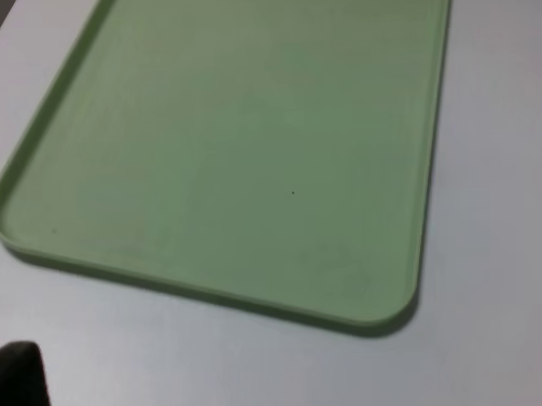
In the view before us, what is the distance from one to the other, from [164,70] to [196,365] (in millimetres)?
223

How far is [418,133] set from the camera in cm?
46.1

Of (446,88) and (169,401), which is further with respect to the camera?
(446,88)

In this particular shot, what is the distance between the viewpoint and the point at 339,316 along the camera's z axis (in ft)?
1.223

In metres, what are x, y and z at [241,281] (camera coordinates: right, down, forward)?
(-0.017, 0.047, 0.386)

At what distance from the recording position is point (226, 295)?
1.236 feet

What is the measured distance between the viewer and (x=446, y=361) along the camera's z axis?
36.7 centimetres

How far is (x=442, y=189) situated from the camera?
437 mm

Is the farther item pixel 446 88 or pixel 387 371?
pixel 446 88

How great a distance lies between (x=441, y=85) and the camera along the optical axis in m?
0.492

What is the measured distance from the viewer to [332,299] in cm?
38.1

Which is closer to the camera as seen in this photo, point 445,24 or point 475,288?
point 475,288

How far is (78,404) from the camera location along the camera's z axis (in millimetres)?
343

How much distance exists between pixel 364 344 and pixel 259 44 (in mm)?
246

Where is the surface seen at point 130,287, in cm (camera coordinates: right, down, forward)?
(-8.1, 4.9, 38.2)

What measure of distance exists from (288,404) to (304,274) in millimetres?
79

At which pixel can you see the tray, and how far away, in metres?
(241,142), 0.445 metres

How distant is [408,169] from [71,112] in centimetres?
23.2
